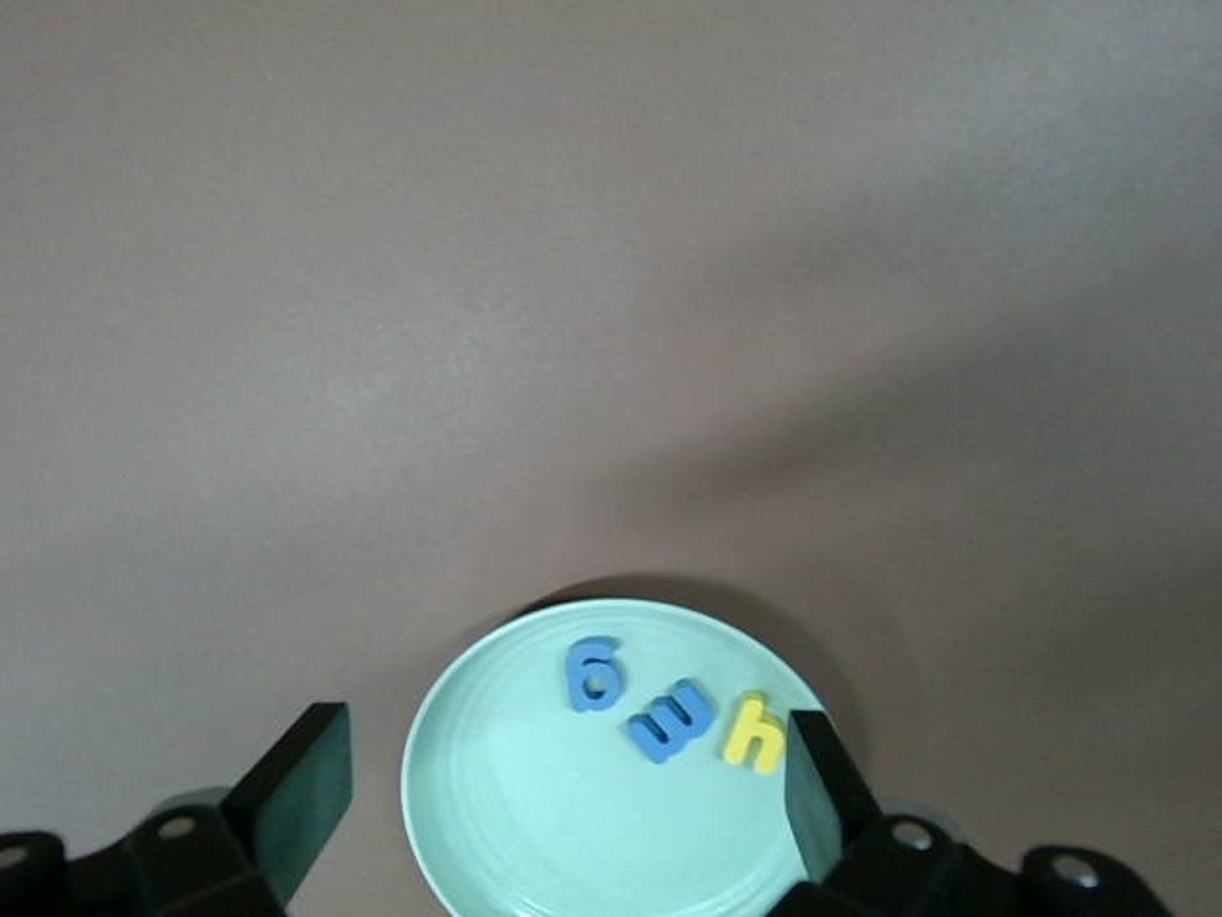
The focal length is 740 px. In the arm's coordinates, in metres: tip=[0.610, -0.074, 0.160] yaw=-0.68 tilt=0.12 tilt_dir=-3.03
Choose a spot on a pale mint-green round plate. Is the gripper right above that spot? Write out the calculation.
Pale mint-green round plate: at (537, 810)
Where the gripper would land: (624, 542)
Offset right in the image ≈ -0.045 m
Offset up in the image ≈ -0.134 m
Image right, in the arm's axes = (cos(yaw), sin(yaw)) = (cos(-0.68), sin(-0.68)) = (0.778, -0.629)
Image up, in the arm's axes = (-sin(yaw), cos(yaw)) = (0.629, 0.778)
Move = offset right × image right + offset up × image up = -0.045 × (0.778, -0.629) + (-0.134) × (0.629, 0.778) = (-0.119, -0.076) m
New position = tip + move = (0.610, -0.074) + (-0.119, -0.076) = (0.491, -0.150) m
Distance to move = √((-0.119)² + (-0.076)²) = 0.141 m
Lined up (within 0.02 m)? 0.141 ≥ 0.02, so no
